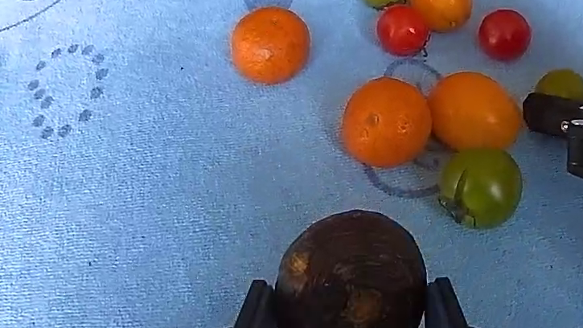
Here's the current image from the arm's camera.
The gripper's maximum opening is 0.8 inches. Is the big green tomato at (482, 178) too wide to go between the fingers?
yep
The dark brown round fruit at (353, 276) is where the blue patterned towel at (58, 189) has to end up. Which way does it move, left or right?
right
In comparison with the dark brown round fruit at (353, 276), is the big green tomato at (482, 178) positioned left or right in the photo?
right
